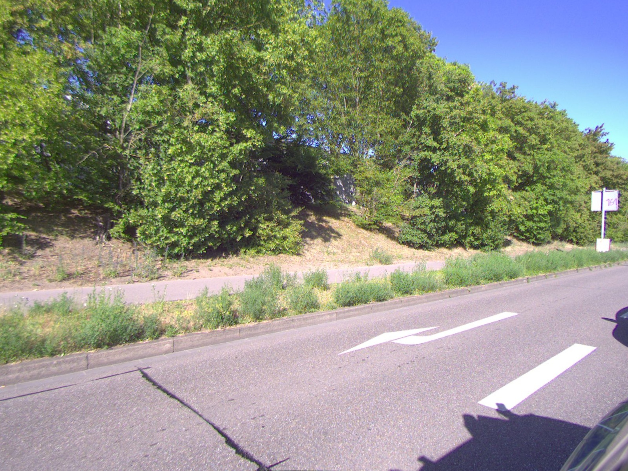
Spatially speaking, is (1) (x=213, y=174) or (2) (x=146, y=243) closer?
(1) (x=213, y=174)

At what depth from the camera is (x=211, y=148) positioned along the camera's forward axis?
10.6 metres

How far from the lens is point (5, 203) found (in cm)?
954

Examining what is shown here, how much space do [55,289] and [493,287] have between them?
35.7ft

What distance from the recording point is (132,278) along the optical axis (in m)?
8.57

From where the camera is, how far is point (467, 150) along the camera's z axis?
1715 cm

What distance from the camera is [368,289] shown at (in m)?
7.78

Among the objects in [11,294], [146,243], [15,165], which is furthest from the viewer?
[146,243]

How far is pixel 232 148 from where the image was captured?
10.2m

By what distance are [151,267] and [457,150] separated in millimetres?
13499

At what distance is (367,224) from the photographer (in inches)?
732

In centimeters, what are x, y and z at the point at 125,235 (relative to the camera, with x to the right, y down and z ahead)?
(-507, 0, 1024)

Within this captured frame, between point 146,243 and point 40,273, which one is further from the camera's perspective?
point 146,243

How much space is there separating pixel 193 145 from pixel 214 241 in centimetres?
260

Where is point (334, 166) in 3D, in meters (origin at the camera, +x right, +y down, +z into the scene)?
(0.86, -2.83, 16.70)

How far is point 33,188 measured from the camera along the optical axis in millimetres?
9213

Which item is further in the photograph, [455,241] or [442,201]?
[455,241]

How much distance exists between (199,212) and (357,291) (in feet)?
16.1

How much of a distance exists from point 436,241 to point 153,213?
42.8 feet

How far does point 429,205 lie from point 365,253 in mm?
4894

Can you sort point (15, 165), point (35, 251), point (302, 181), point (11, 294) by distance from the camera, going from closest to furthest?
point (11, 294) < point (15, 165) < point (35, 251) < point (302, 181)

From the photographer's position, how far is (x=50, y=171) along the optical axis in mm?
8815

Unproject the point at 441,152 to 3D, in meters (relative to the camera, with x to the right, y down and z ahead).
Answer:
(5.34, -3.37, 16.60)
